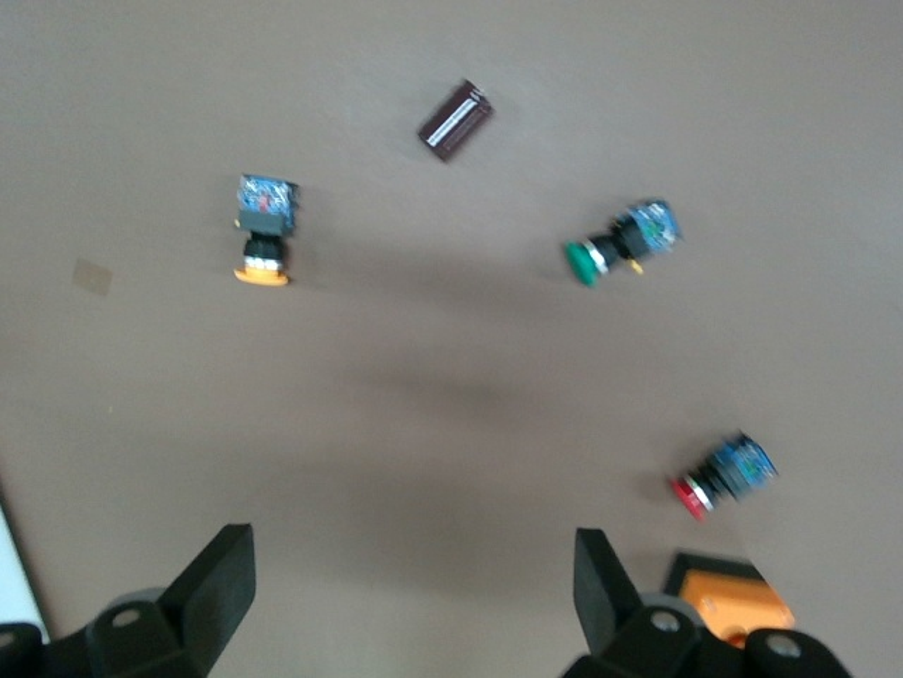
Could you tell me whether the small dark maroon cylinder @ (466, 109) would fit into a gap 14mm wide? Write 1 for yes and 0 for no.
0
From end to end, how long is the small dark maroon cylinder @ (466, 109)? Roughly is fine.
Around 52mm long.
